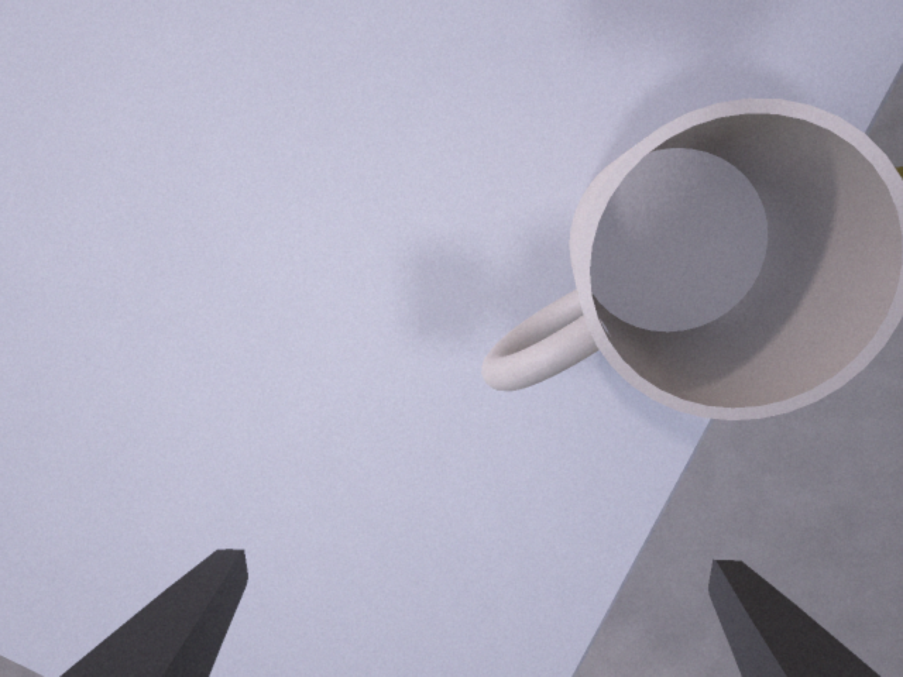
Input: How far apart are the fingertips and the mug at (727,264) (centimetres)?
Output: 15.4 cm
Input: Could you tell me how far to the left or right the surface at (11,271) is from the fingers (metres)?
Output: Left: 0.203 m
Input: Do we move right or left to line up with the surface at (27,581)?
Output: Left
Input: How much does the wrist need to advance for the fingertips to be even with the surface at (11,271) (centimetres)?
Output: 16.1 cm
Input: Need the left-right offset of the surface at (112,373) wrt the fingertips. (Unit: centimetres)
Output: Left: 16.0 cm
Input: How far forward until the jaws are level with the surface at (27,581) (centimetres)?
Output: 13.9 cm
